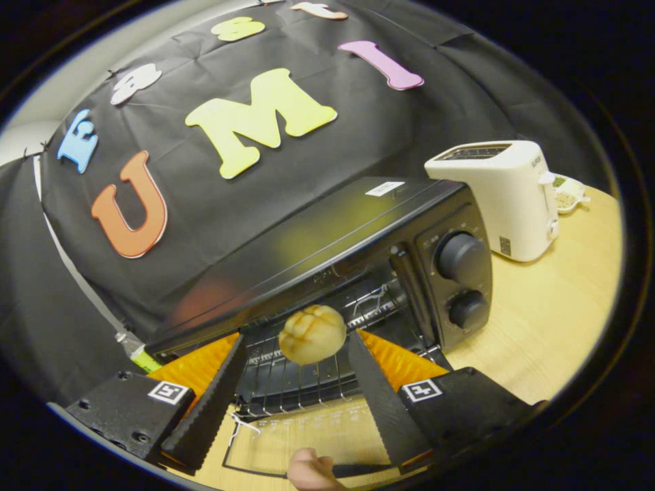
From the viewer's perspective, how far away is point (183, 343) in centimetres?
13.1

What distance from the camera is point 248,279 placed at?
6.48 inches

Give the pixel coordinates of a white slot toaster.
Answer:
[498,198]

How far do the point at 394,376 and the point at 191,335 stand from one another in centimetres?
14.0

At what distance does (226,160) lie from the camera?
0.473 m

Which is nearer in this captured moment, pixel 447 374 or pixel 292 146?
pixel 447 374

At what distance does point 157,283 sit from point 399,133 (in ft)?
2.652

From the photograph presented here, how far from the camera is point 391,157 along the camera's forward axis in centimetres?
49.8

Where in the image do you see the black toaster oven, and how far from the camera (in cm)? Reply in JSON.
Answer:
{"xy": [333, 238], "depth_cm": 15.1}

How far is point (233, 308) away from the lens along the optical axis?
128 mm

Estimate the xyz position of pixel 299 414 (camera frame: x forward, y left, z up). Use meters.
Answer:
(0.198, 0.025, -0.241)

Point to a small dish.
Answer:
[567,196]

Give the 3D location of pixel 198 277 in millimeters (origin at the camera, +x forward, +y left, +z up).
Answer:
(499, 327, -94)

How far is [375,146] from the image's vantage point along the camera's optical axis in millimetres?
489

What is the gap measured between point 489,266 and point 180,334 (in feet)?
0.774

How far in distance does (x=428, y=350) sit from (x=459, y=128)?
2.320 ft

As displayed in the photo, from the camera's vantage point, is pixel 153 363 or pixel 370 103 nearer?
pixel 153 363

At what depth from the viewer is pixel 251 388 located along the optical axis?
22.3 centimetres

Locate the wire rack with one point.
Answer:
(293, 381)

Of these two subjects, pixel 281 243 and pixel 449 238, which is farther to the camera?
pixel 281 243

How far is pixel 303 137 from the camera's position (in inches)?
18.85
